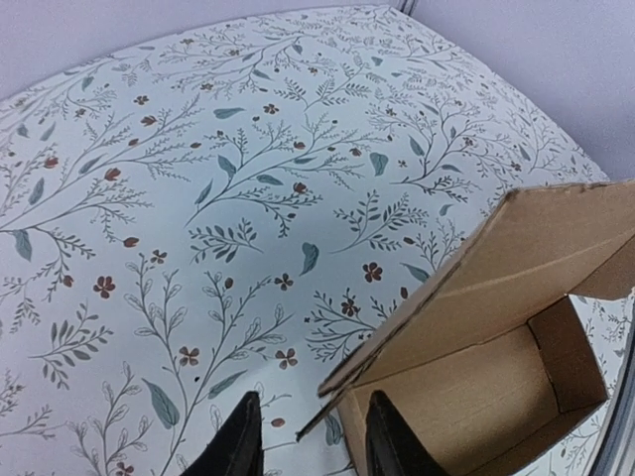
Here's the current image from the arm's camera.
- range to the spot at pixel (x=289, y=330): 217 millimetres.
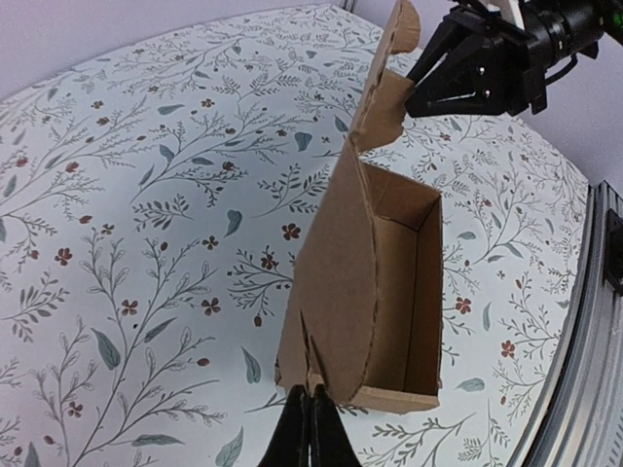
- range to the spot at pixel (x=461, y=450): 197 millimetres.
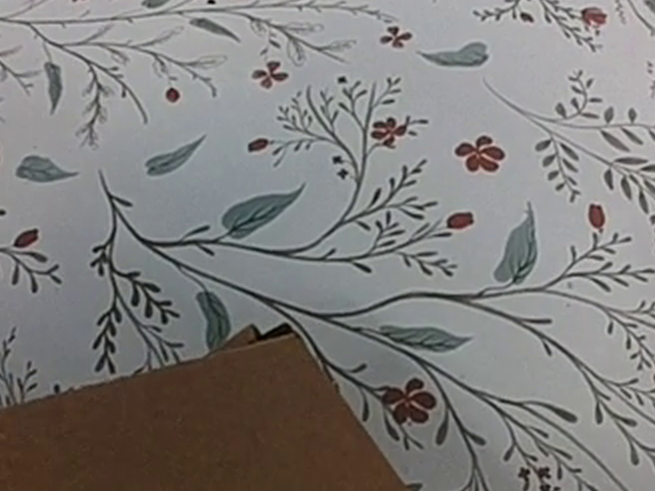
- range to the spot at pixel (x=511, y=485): 193 millimetres.
